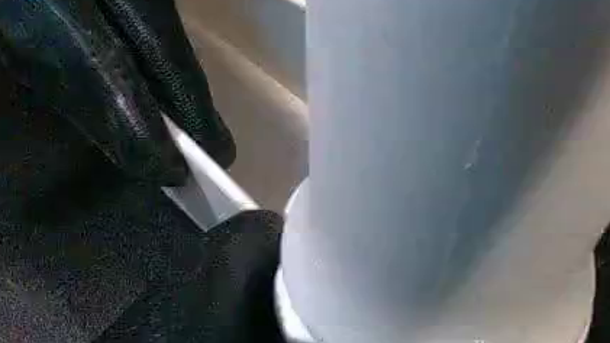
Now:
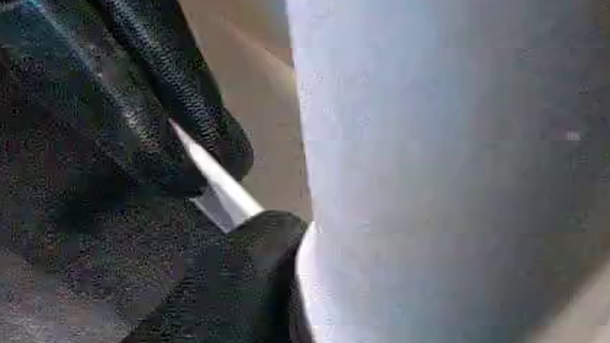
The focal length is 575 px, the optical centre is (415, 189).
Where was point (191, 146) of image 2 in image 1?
[179, 135]
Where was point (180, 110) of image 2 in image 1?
[175, 96]
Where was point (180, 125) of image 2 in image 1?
[168, 115]
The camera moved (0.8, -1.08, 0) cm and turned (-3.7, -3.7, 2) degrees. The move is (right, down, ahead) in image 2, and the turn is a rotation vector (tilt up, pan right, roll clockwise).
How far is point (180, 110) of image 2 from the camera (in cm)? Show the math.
In image 1: (175, 96)
Lens distortion: small
Without the rotation = (175, 96) rotated by (3.7, 3.7, -2) degrees = (211, 68)
Parallax in y = 68 - 110 = -42 px
Pixels from centre = 68 - 189 = -121 px
Depth = (focal length · move down - pixels from centre · move ahead) / parallax = (575 · (-1.08) - (-121) · 0) / (-42) = (-621 - 0) / (-42) = -621 / (-42) = 14.8 cm
